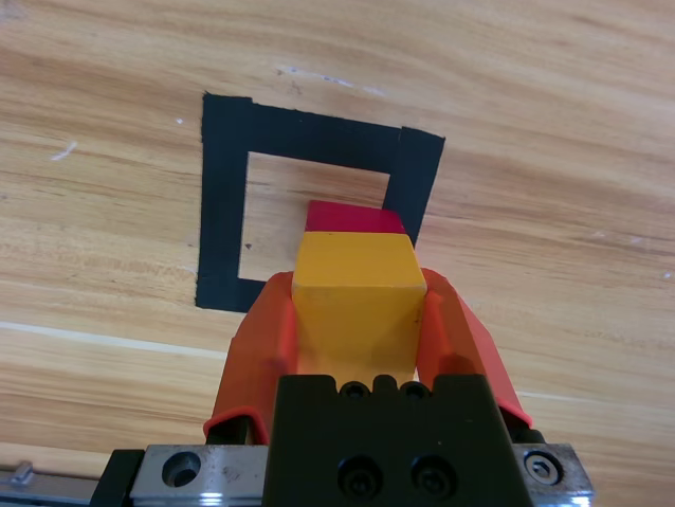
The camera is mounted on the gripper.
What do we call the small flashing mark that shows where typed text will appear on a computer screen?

the cursor

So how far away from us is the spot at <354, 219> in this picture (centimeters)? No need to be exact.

18 centimetres.

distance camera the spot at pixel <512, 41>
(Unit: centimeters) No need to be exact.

16 centimetres.

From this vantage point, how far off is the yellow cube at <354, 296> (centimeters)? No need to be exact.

12 centimetres.

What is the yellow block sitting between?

two orange gripper fingers

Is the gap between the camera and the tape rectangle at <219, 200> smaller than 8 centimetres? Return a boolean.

False

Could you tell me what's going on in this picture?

A robot-style gripper with orange fingers holds a yellow block, with a red block just beyond it, over a wooden surface marked with a black outline.

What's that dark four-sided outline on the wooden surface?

It's a frame that looks like it was made from strips of black tape.

